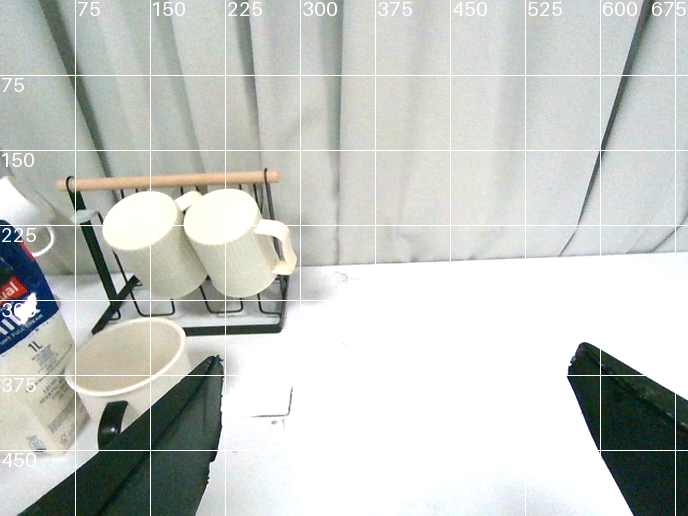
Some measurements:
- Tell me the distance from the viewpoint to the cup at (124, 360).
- 40.4 centimeters
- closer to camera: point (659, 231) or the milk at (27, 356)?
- the milk at (27, 356)
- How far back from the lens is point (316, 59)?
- 45.7 centimeters
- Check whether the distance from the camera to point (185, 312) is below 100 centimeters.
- yes
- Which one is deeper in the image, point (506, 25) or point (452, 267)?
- point (452, 267)
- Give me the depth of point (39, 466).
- 36.7 centimeters
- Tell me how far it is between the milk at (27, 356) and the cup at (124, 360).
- 8.4 centimeters
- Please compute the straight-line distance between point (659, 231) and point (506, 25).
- 38.2 centimeters
